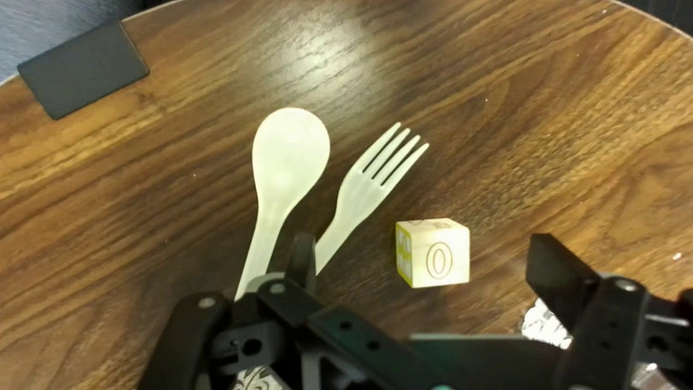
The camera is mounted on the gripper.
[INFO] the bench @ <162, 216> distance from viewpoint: 0.203 metres
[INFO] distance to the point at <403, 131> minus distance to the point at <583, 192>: -0.042 metres
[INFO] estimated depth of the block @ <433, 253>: 0.201 metres
